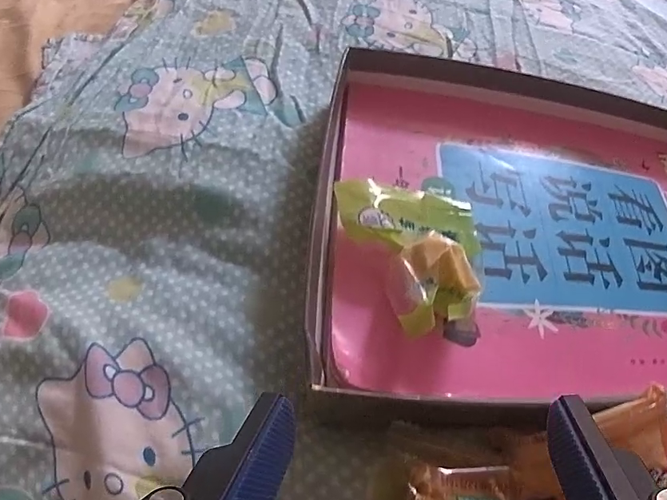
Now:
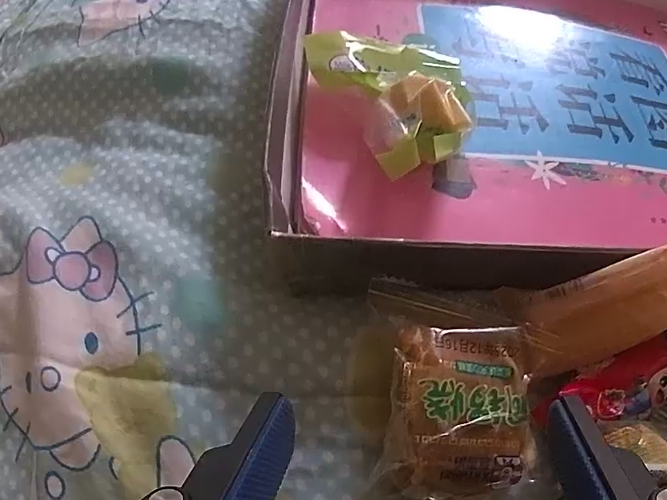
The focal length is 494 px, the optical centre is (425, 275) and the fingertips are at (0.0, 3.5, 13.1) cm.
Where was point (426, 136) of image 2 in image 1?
[440, 298]
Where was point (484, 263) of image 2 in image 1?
[483, 412]
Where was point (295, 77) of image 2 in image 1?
[326, 222]
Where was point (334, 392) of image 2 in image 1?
out of view
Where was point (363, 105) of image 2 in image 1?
[386, 257]
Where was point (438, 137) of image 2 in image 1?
[451, 303]
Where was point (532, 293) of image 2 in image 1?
[521, 436]
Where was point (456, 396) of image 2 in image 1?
out of view
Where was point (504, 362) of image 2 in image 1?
[495, 495]
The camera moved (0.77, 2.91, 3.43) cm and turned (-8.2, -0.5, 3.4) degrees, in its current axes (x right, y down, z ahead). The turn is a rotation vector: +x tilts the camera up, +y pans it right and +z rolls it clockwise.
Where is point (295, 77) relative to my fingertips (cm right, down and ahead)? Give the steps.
Same point in image 1: (326, 222)
Lens distortion: too large to triangulate
Estimated depth: about 19.4 cm
Right of the camera: about -5.6 cm
Down from the camera: about -8.5 cm
From the fingertips = (right, down, depth) - fingertips = (-5.6, -8.5, 19.4) - (0.0, 3.5, 13.1) = (-5.6, -12.0, 6.3) cm
Between the fingers? no
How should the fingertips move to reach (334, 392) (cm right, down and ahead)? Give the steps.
Same point in image 1: out of view, so can't triangulate
Estimated depth: about 15.0 cm
Right of the camera: about -2.9 cm
Down from the camera: about 3.7 cm
From the fingertips = (right, down, depth) - fingertips = (-2.9, 3.7, 15.0) - (0.0, 3.5, 13.1) = (-2.9, 0.2, 1.9) cm
Between the fingers? no
